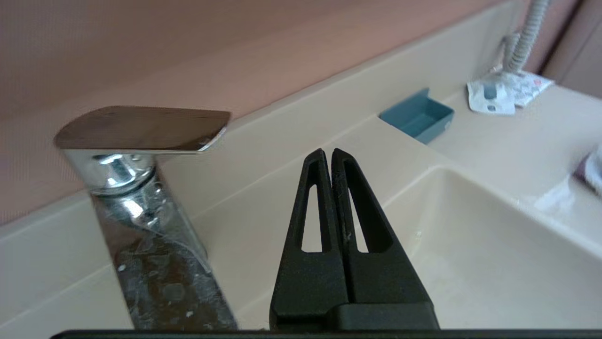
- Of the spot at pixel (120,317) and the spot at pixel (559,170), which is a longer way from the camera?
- The spot at pixel (559,170).
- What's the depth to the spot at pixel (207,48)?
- 10.7in.
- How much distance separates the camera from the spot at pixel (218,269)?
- 11.6in.
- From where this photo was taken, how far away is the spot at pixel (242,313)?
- 10.4in.
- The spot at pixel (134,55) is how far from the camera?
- 9.5in.
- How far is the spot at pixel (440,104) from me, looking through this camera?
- 18.5in.
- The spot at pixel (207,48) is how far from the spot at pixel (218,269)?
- 8.2in.
